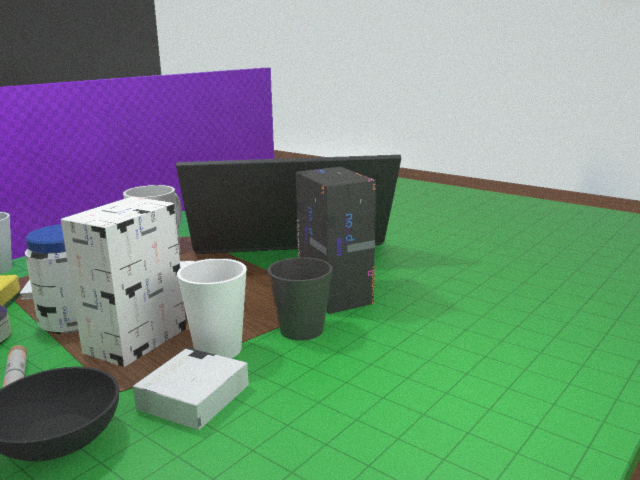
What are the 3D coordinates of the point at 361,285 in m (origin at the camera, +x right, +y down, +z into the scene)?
(0.054, 0.060, 0.794)

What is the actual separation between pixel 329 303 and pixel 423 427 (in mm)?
253

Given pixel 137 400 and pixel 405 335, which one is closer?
pixel 137 400

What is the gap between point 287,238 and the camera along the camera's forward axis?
1.00m

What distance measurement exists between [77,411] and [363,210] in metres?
0.40

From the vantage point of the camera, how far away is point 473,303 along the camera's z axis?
81.2 cm

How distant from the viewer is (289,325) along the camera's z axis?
713 mm

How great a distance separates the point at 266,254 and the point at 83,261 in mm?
395

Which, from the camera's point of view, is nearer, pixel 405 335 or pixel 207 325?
pixel 207 325

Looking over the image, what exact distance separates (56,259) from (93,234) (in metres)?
0.11

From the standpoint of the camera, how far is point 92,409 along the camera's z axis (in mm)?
578

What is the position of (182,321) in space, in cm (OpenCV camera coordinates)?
(-16.9, 10.0, 74.2)

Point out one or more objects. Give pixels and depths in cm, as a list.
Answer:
- bowl [55,412]: 57.9 cm
- laptop [266,199]: 92.0 cm

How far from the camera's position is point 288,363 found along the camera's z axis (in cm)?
67.2

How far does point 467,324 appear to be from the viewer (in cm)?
75.4

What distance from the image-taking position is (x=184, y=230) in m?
1.14

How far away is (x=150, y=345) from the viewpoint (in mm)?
698

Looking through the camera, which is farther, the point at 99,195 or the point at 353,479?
the point at 99,195
